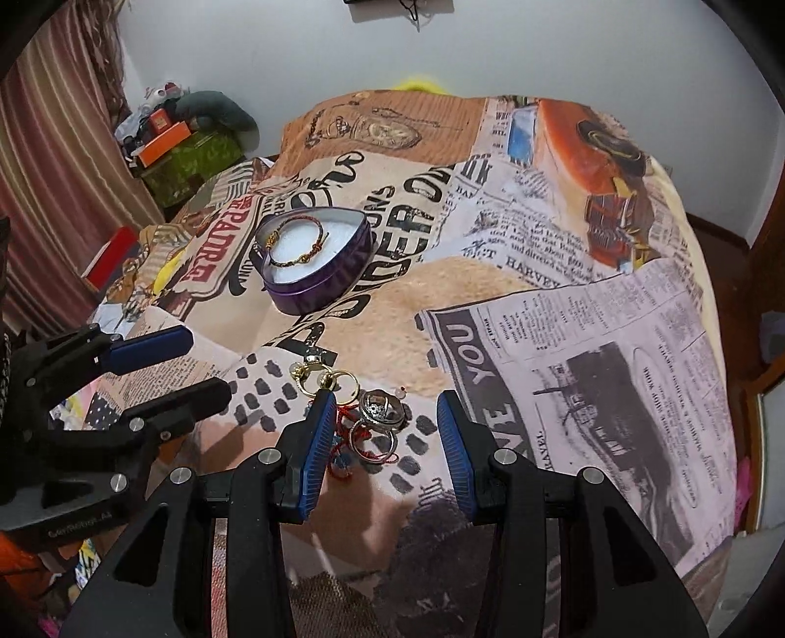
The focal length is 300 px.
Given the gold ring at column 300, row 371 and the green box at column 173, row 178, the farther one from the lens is the green box.
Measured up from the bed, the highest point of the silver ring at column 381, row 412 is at 0.9 in.
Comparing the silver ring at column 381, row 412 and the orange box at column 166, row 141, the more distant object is the orange box.
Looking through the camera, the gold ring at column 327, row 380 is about 6.2 in away.
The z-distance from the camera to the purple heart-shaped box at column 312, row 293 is 8.7 in.
